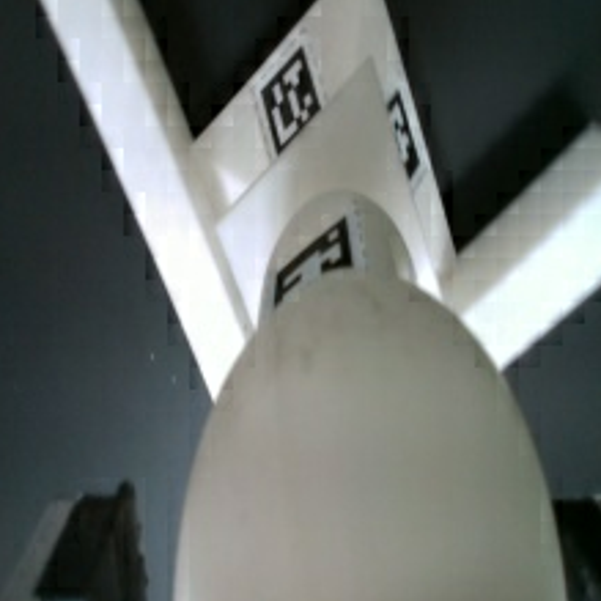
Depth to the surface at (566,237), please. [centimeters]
16.7 cm.
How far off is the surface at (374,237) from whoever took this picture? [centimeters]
9.9 cm.
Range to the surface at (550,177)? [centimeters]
18.7 cm.
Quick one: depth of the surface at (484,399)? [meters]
0.061 m.
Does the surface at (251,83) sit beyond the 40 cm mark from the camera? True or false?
False.
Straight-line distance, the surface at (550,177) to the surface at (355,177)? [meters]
0.107 m.
